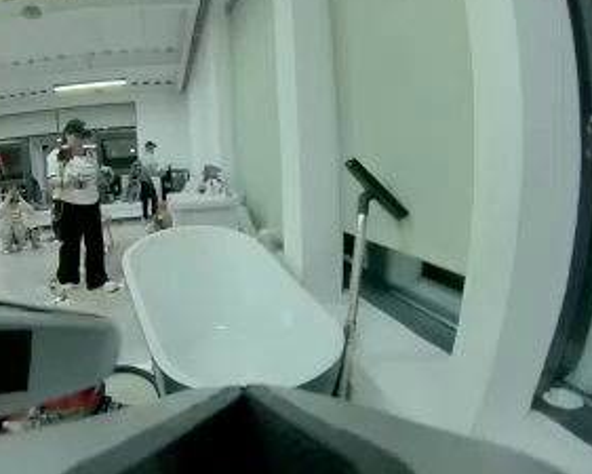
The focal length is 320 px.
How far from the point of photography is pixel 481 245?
51.1 cm

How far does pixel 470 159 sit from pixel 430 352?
0.59 metres

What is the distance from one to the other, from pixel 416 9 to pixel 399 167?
473 millimetres

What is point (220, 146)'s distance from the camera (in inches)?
112.24

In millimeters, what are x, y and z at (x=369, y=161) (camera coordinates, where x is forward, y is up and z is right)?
(1115, 268, 266)

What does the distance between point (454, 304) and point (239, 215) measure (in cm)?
152.9

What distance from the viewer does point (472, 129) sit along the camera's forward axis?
2.318 ft

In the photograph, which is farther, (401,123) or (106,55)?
(106,55)

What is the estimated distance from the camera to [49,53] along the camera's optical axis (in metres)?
3.30

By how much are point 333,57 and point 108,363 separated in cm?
138.2

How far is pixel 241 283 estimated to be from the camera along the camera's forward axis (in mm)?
1599

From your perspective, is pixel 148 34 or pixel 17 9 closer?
pixel 17 9

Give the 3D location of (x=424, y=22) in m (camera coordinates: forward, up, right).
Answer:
(0.760, 0.585, 0.373)

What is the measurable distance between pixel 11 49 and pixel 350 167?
4905mm

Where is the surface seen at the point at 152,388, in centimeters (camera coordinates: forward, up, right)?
(133.3, -73.3, -66.0)

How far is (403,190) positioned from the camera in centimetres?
97.7

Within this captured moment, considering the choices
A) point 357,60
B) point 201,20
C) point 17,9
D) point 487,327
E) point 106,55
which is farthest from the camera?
point 106,55

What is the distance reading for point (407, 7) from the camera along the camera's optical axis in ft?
2.62

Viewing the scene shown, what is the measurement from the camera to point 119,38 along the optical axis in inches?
134.88

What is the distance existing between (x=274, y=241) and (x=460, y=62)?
1443 mm

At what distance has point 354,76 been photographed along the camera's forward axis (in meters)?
1.11

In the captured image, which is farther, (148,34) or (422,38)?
(148,34)

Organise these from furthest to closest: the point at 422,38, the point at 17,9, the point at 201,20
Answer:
the point at 201,20 > the point at 17,9 > the point at 422,38
